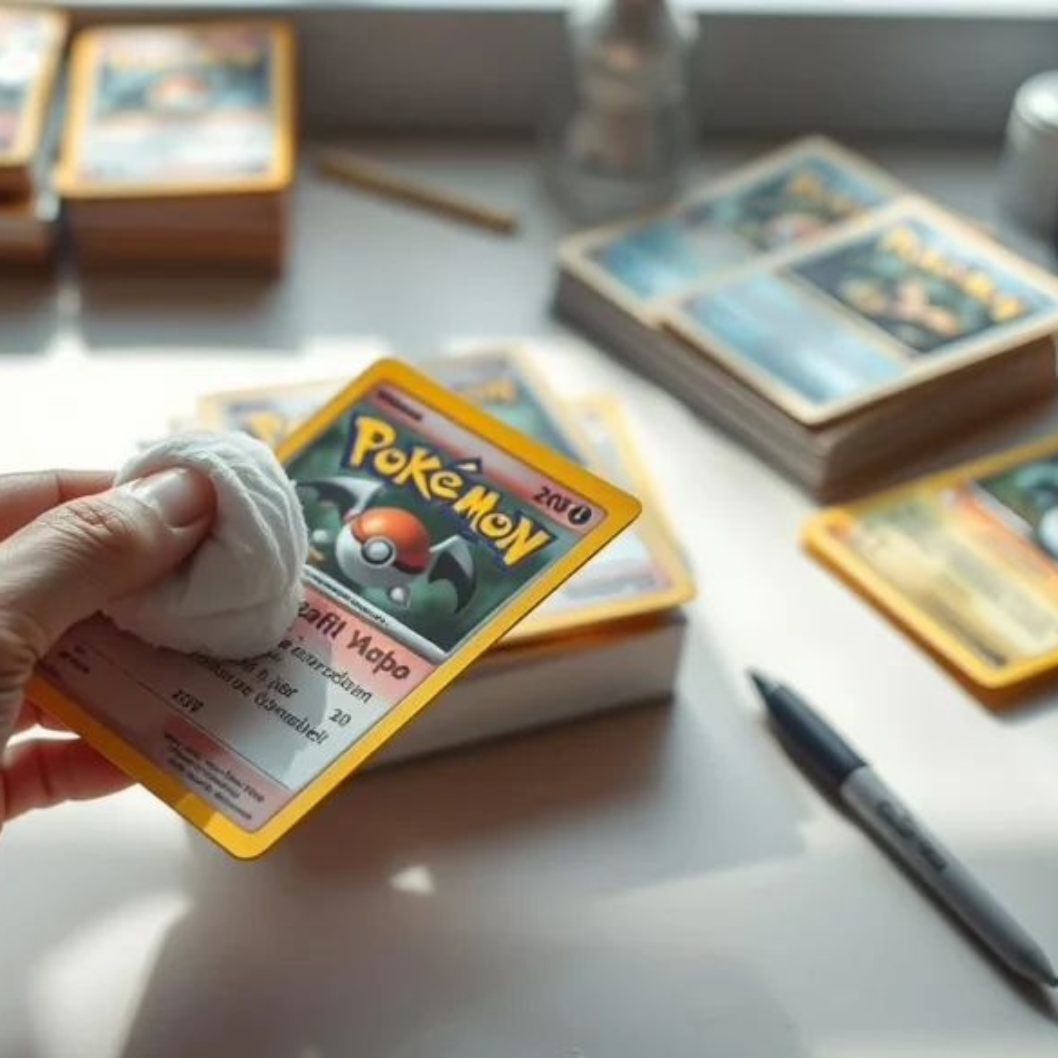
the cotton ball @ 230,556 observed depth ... 21.0 in
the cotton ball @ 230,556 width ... 1.5 in
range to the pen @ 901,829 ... 22.4 in
